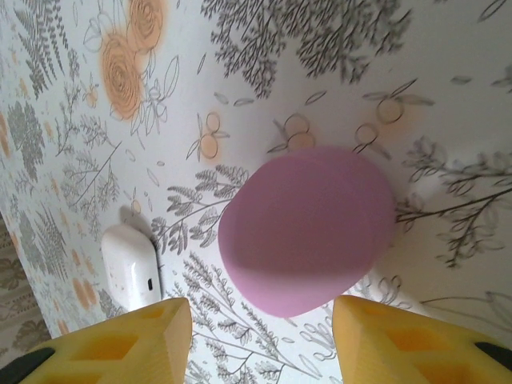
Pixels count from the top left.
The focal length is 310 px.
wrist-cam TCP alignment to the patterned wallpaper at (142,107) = 6.1 cm left / 4.3 cm up
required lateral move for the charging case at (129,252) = left
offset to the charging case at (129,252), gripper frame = 7.7 cm left / 3.9 cm down / 8.3 cm forward
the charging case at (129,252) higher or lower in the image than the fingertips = higher
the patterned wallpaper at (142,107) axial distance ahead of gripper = 9.8 cm
